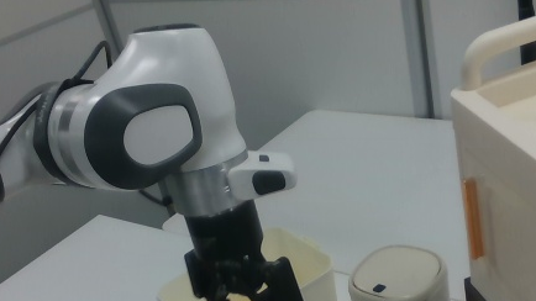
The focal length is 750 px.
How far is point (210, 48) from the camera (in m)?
0.696
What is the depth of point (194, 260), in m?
0.837
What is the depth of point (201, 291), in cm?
85.7
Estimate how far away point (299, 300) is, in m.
0.776
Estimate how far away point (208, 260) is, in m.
0.770
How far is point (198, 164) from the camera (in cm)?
71.4
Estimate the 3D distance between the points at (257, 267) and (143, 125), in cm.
20.5
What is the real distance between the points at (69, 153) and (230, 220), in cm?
17.1
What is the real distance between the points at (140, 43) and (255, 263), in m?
0.245
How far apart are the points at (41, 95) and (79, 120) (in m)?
0.099
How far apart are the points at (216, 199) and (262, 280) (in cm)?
11.4
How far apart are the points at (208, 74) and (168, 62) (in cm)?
4.0
